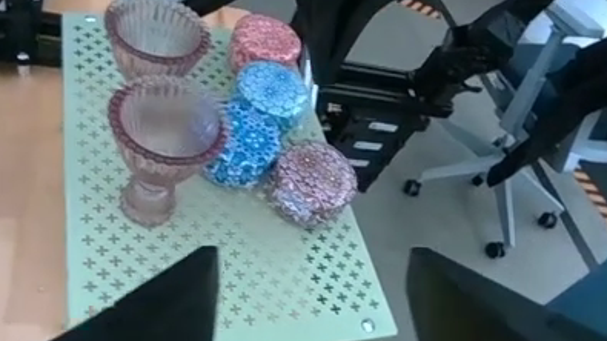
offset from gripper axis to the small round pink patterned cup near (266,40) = Left by 1.1 cm, up by 2.2 cm.
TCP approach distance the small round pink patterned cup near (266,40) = 36.4 cm.
